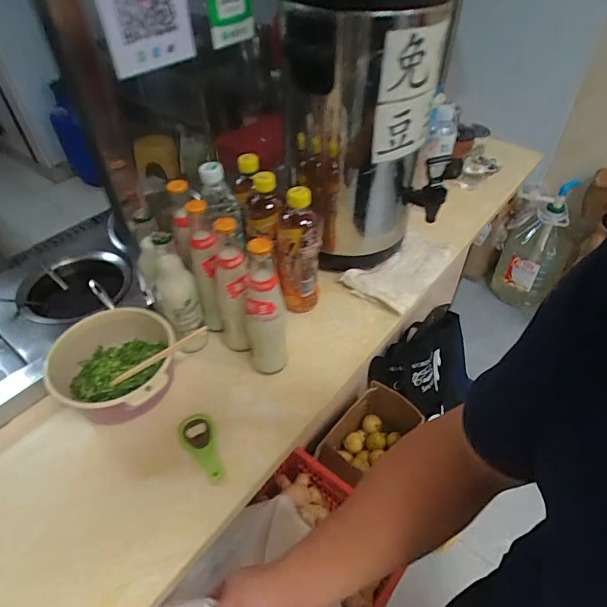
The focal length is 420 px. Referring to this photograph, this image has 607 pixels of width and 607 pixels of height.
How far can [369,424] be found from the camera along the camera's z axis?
1.112m

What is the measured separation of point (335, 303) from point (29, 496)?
51.0 centimetres

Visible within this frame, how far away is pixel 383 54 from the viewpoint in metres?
0.520

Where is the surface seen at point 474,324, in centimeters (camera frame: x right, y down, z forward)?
(69.4, 8.5, 171.4)

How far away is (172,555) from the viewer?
46.7 centimetres

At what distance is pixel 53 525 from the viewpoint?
492mm

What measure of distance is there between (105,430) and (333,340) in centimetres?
35.7

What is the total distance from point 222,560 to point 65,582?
0.227 metres

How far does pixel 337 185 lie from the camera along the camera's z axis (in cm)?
70.1

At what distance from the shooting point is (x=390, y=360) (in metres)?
1.084

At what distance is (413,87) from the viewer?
0.561 meters

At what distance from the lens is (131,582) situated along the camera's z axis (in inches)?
17.67

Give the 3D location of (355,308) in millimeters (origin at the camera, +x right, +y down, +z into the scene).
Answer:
(90, 8, 729)

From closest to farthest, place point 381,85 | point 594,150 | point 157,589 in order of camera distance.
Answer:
point 157,589 < point 381,85 < point 594,150

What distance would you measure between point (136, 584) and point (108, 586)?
0.030 meters

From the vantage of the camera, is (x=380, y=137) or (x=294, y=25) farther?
(x=380, y=137)

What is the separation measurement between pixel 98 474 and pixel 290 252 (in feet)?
1.280

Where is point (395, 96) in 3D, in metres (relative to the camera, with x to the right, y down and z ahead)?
(0.121, -0.273, 0.557)

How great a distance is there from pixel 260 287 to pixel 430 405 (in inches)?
30.22

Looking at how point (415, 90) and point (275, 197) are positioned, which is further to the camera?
point (275, 197)

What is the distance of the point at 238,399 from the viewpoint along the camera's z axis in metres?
0.607

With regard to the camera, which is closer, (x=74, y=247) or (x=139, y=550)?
(x=139, y=550)

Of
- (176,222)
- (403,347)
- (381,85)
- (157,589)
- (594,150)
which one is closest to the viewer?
(157,589)
